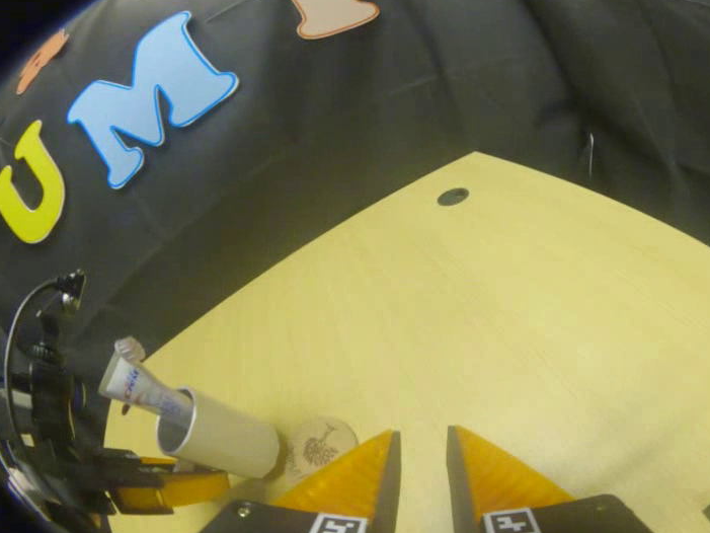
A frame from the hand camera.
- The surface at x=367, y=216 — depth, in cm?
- about 62.7 cm
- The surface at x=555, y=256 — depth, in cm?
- about 31.3 cm
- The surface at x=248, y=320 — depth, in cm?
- about 54.1 cm
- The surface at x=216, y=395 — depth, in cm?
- about 41.0 cm
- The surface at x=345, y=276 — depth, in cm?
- about 48.9 cm
